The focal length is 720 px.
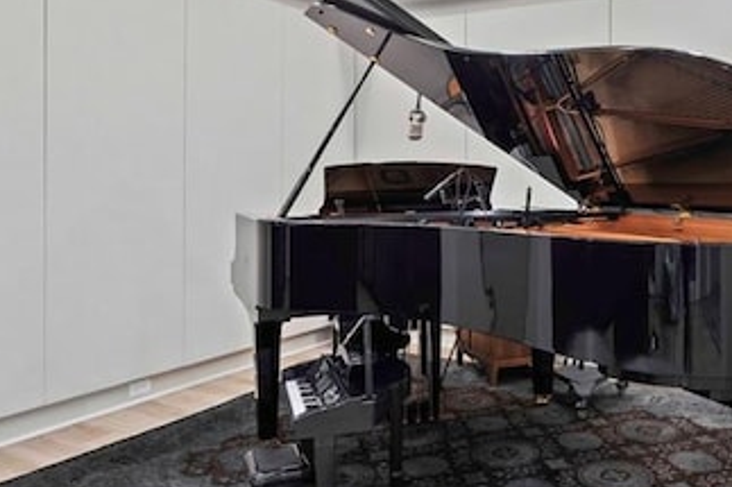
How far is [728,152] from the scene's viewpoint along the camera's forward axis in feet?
7.13

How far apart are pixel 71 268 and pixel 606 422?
8.22 ft

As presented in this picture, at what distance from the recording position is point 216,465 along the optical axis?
299 cm

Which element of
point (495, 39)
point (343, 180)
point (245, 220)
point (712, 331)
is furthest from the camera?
point (495, 39)

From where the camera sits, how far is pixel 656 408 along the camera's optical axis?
11.0 ft

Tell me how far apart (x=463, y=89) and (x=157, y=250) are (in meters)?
1.97

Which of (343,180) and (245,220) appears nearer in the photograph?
(245,220)

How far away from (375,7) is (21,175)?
5.83ft

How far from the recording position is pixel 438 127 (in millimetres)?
4870

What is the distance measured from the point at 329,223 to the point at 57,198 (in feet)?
4.97

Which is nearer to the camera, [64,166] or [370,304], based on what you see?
[370,304]

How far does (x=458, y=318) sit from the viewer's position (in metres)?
2.23

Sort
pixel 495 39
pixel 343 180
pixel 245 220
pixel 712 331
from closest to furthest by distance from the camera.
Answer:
pixel 712 331, pixel 245 220, pixel 343 180, pixel 495 39

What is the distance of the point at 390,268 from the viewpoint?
2379 millimetres

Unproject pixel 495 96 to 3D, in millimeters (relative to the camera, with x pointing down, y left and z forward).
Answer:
(-533, -469, 2517)

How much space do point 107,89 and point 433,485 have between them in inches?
91.9

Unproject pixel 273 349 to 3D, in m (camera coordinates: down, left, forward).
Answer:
(0.42, 0.36, 3.09)

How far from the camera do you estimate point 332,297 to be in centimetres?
252

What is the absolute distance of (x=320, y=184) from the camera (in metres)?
4.89

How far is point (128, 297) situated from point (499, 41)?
8.67ft

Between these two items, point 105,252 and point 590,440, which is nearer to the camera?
point 590,440

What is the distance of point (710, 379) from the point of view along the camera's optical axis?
1672 mm

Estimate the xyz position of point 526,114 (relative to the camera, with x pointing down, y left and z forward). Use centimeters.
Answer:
(-47, -59, 254)
